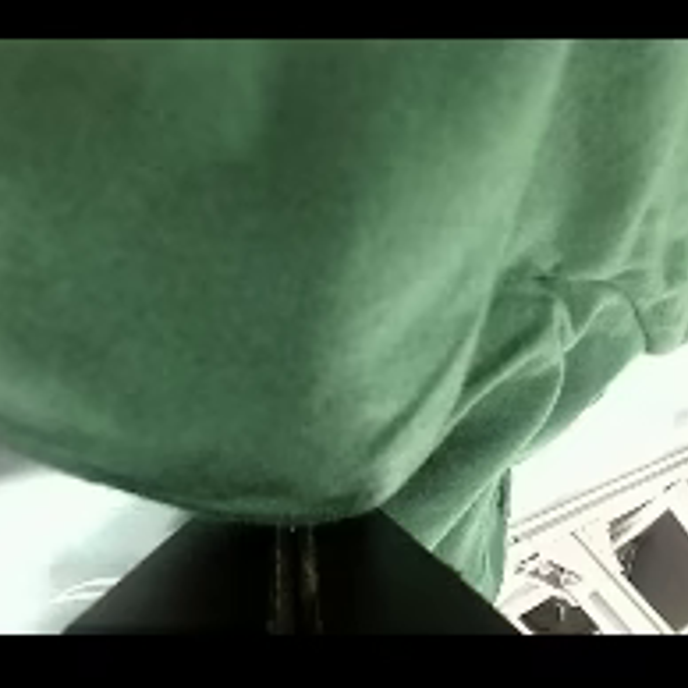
distance camera the spot at (x=79, y=537)
1: 9 inches
2: 6 inches
2
distance camera the spot at (x=1, y=501)
1: 17 inches
2: 32 inches
3: 10 inches
4: 5 inches
4
distance camera the spot at (x=86, y=565)
1: 7 inches
2: 4 inches
1
distance camera the spot at (x=90, y=586)
1: 7 inches
2: 3 inches
3: 11 inches
4: 4 inches
1
distance camera the spot at (x=5, y=494)
1: 5 inches
2: 2 inches
3: 3 inches
1
distance camera the spot at (x=54, y=523)
1: 3 inches
2: 6 inches
2
